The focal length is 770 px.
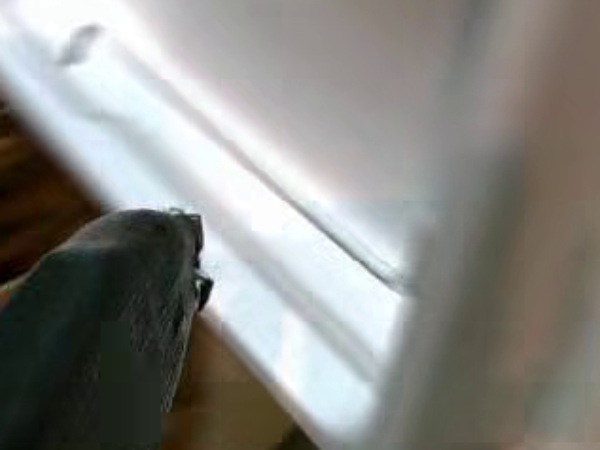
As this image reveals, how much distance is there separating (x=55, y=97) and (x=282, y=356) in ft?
0.581

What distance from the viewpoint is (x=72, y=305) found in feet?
0.242

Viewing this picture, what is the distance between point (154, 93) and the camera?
13.29 inches

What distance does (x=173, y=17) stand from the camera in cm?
32.9

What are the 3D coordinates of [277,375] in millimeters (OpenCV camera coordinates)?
(-6, 47, 247)

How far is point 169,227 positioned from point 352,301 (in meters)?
0.158

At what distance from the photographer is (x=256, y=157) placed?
301 millimetres

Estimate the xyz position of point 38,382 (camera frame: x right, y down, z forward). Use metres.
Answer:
(-0.021, 0.012, 0.066)

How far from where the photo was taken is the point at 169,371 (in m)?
0.097

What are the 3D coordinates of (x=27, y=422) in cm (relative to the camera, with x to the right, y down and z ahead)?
(-2.1, 1.5, 6.4)

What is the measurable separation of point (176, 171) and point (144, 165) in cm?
1.5

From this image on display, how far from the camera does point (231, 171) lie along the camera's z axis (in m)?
0.303

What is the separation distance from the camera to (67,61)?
363 millimetres

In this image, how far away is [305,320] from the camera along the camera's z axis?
0.254 metres

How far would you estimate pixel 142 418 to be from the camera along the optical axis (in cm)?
8.7
